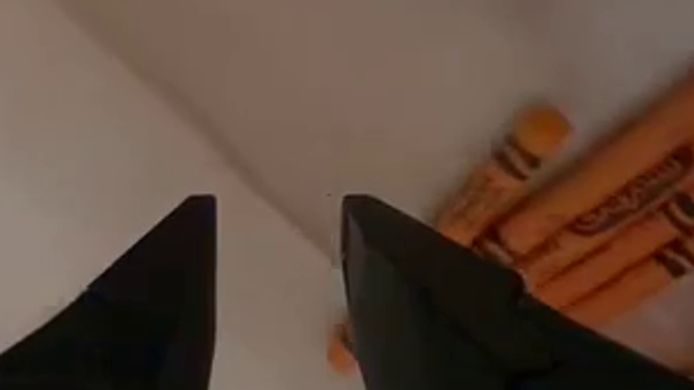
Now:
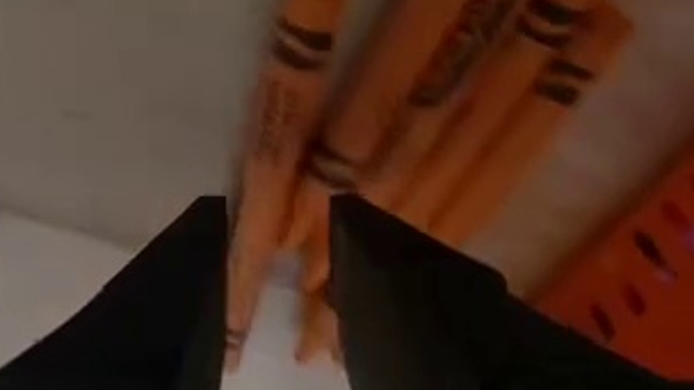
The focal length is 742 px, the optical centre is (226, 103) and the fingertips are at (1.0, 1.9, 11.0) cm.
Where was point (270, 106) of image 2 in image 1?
[478, 192]
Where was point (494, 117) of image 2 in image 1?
[620, 263]
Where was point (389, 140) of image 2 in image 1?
[543, 248]
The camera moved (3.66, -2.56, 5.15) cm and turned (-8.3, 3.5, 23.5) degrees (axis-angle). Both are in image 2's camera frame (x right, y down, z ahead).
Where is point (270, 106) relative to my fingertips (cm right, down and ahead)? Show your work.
Same point in image 1: (478, 192)
Lens distortion: small
With the camera's turn undone = (478, 192) rotated by (8.3, -3.5, -23.5) degrees = (423, -11)
Disparity in x = 423 - 270 = 153 px
Pixels from centre = 423 - 226 = 197 px
Depth = (focal length × move right - pixels from centre × move ahead) / disparity = (742 × 3.66 - 197 × 5.15) / 153 = (2715.72 - 1014.55) / 153 = 1701.17 / 153 = 11.1 cm
Right of the camera = (x - centre x) × depth / focal length = (270 - 226) × 11.1 / 742 = 0.7 cm
Down from the camera = (y - centre y) × depth / focal length = (106 - 103) × 11.1 / 742 = 0.0 cm
From the fingertips = (right, down, depth) - fingertips = (0.7, 0.0, 11.1) - (1.0, 1.9, 11.0) = (-0.3, -1.9, 0.1) cm
Is that point where the fingertips would close? maybe
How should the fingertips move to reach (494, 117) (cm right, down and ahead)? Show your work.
Same point in image 1: (620, 263)
Lens distortion: small
With the camera's turn undone = (620, 263) rotated by (8.3, -3.5, -23.5) degrees = (571, -1)
Disparity in y = -1 - 117 = -118 px
Pixels from centre = -1 - 103 = -104 px
Depth = (focal length × move down - pixels from centre × move ahead) / disparity = (742 × (-2.56) - (-104) × 5.15) / (-118) = (-1899.52 - (-535.6)) / (-118) = -1363.92 / (-118) = 11.6 cm
Right of the camera = (x - centre x) × depth / focal length = (494 - 226) × 11.6 / 742 = 4.2 cm
Down from the camera = (y - centre y) × depth / focal length = (117 - 103) × 11.6 / 742 = 0.2 cm
From the fingertips = (right, down, depth) - fingertips = (4.2, 0.2, 11.6) - (1.0, 1.9, 11.0) = (3.2, -1.7, 0.6) cm
Is that point where the fingertips would close? maybe
